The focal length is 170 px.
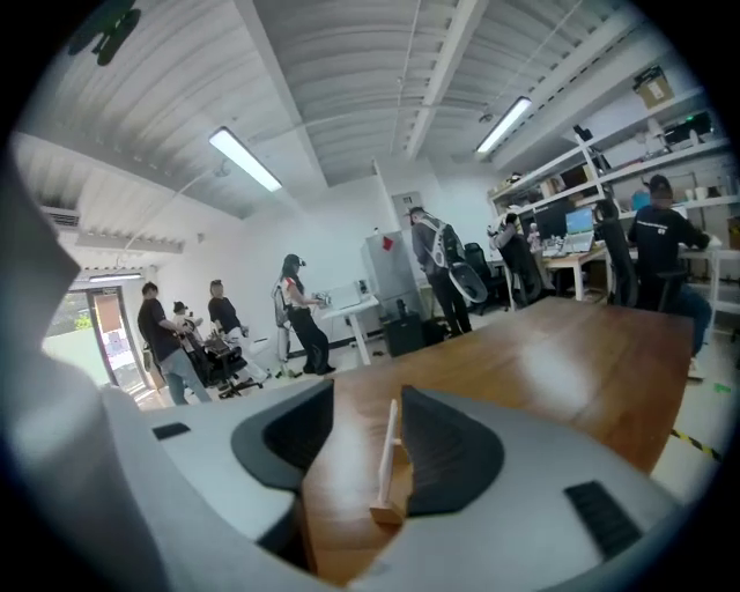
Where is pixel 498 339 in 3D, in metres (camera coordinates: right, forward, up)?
(0.403, 0.466, -0.140)

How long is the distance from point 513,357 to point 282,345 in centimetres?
249.3

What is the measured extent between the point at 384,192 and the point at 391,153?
2.373 ft

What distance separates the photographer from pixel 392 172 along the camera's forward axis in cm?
253.6

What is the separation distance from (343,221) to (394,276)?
4.327 ft

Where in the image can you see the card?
(387, 452)

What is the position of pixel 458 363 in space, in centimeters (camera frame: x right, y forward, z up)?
(24.2, 43.2, -18.9)

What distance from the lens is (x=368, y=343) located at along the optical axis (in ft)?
8.68

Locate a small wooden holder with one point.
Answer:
(387,509)

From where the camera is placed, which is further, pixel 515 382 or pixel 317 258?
pixel 317 258

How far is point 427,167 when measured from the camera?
8.385 feet

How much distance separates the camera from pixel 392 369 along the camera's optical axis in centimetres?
51.1

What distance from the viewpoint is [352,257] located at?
2.72m

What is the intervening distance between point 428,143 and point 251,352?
14.497 feet

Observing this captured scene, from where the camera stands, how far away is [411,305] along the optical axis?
2.25 m

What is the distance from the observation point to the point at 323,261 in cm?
272.1

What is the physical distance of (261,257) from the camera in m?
2.70

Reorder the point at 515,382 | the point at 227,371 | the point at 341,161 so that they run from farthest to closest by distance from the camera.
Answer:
the point at 341,161
the point at 227,371
the point at 515,382

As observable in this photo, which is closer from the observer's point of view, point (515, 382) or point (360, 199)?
point (515, 382)
